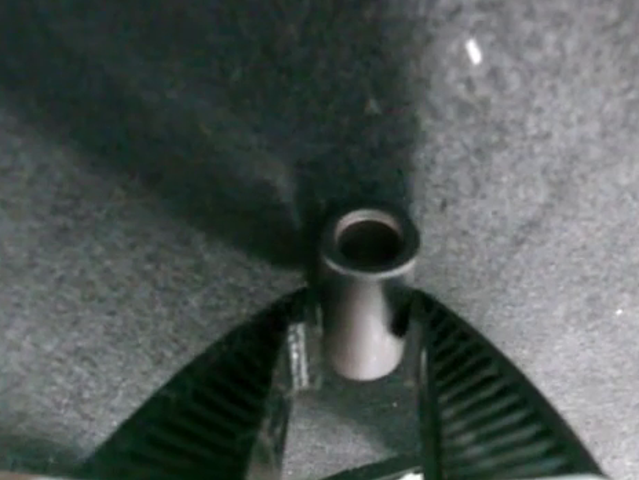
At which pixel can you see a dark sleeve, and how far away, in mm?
(368, 269), 107 mm

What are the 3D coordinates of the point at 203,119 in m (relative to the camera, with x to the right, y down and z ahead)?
(-0.018, -0.019, 0.100)

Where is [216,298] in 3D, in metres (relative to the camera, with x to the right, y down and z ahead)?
(-0.022, 0.012, 0.135)

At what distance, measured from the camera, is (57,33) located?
0.089 metres

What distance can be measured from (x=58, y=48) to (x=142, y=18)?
0.013m

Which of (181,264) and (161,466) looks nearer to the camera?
(161,466)

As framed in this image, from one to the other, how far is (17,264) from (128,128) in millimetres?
42

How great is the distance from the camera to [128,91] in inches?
3.78

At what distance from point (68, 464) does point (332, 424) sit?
0.256 feet

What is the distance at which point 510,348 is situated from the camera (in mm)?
157

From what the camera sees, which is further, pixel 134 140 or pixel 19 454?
pixel 19 454

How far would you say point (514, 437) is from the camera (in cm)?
8.7

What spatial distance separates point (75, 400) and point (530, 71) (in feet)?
0.442

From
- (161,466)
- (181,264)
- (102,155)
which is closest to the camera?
(161,466)

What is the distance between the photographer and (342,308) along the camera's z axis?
115 millimetres

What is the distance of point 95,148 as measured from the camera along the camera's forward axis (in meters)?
0.104

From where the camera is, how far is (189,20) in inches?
3.45

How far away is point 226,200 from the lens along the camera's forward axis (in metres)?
0.114
